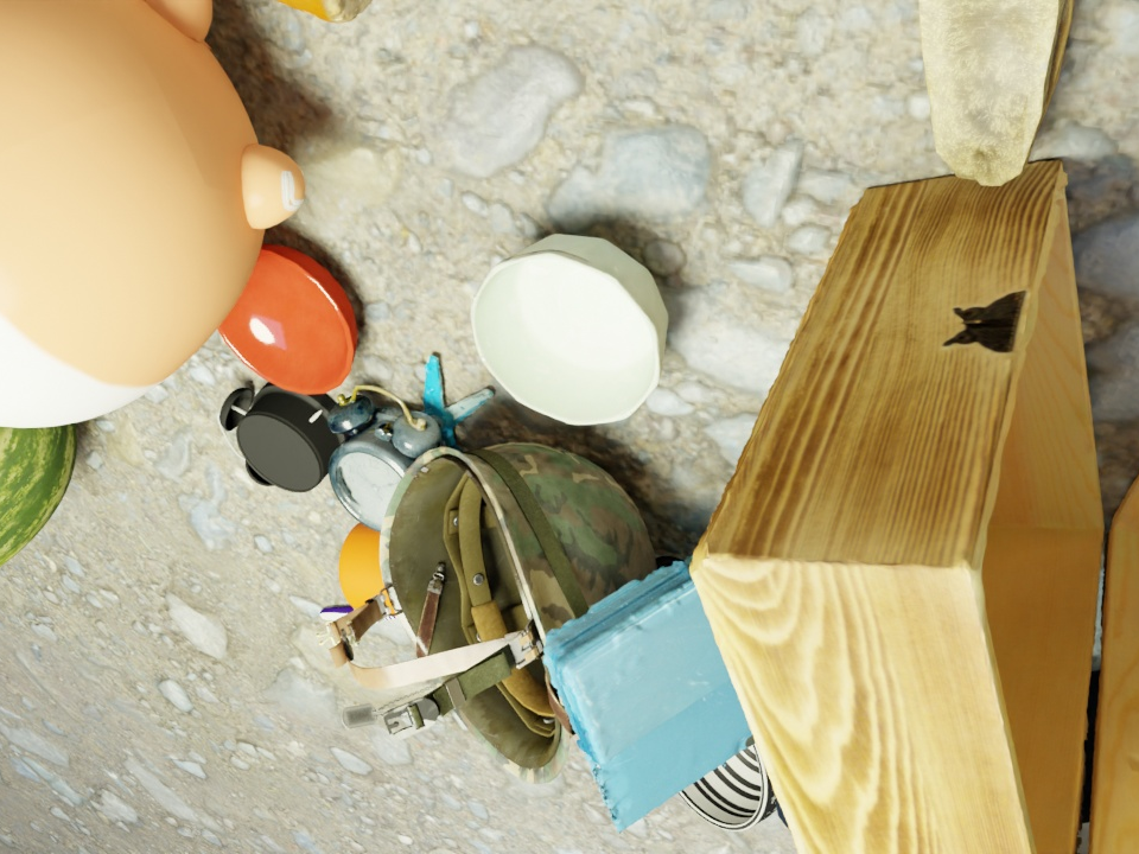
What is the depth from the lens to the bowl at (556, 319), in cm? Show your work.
Opposite edges: (472, 329), (667, 329)
Real size parallel to the image plane ≈ 11.5 cm
Size in the image = 667 - 472 = 195 px
Focal length ≈ 1090 px
Depth = focal length * real size / size in the image = 1090 * 11.5 / 195 = 64.3 cm
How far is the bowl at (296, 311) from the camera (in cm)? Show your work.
Opposite edges: (234, 303), (352, 366)
Real size parallel to the image plane ≈ 9.5 cm
Size in the image = sqrt((352 - 234)^2 + (366 - 303)^2) = 134 px
Depth = focal length * real size / size in the image = 1090 * 9.5 / 134 = 77.3 cm
